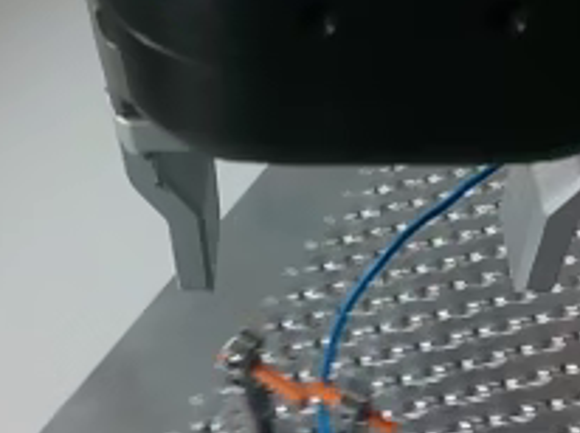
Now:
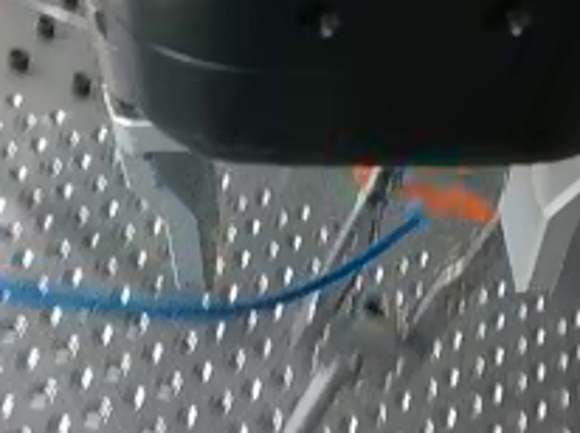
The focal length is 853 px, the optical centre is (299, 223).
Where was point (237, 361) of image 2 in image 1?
out of view
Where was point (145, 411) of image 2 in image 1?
out of view
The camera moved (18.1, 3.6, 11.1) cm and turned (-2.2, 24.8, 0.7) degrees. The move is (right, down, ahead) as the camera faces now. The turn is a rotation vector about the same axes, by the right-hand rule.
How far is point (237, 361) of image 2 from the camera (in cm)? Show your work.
In image 1: out of view, so can't triangulate
Estimated depth ~ 33.0 cm
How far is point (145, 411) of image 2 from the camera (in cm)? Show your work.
In image 1: out of view, so can't triangulate
Estimated depth ~ 30.5 cm
